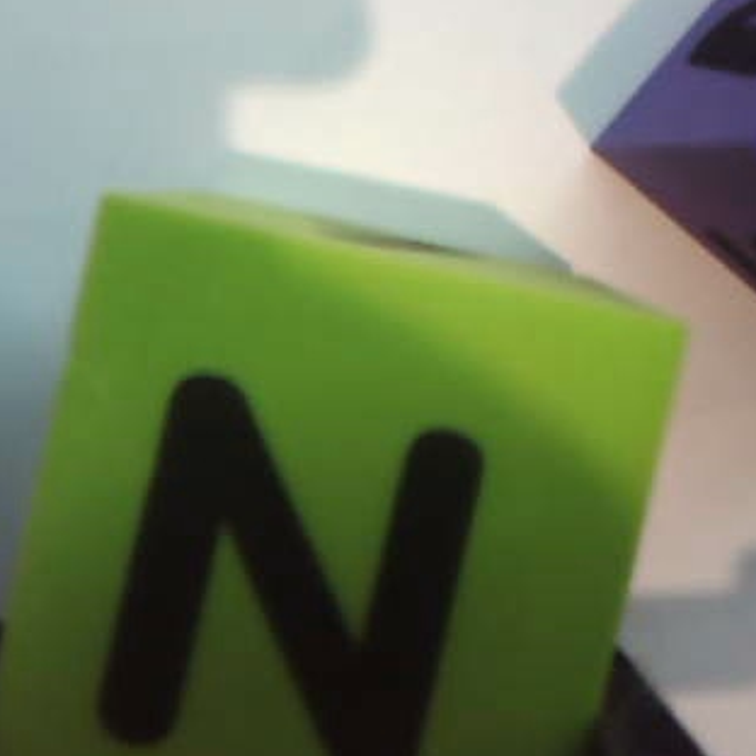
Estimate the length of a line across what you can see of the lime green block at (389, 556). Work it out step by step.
Physical size ≈ 4.8 cm
Edges: (41, 479), (618, 608)
Size in the image = sqrt((618 - 41)^2 + (608 - 479)^2) = 591 px
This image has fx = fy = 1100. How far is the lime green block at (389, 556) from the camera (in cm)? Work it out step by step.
Distance = focal length * physical size / size in the image = 1100 * 4.8 / 591 = 8.9 cm
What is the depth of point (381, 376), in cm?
8.9
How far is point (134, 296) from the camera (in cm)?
8.8
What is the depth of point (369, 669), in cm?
8.8
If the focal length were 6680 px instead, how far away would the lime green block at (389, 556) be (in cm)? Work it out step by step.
Distance = focal length * physical size / size in the image = 6680 * 4.8 / 591 = 54.3 cm
